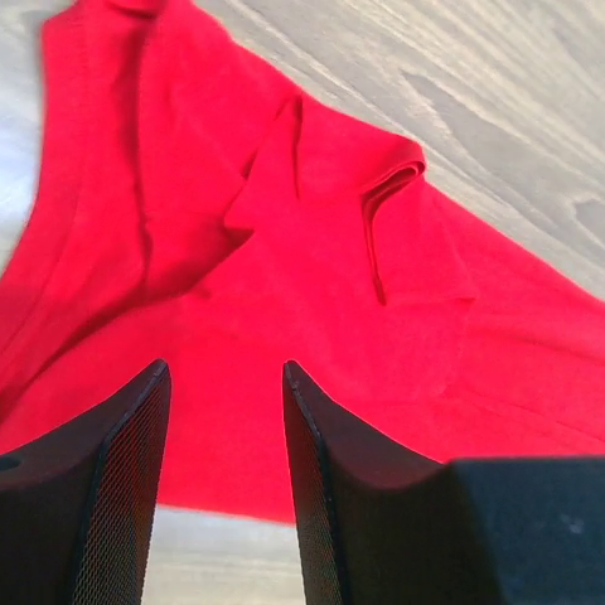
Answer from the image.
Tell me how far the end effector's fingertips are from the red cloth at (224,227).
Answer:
Roughly 11.0 cm.
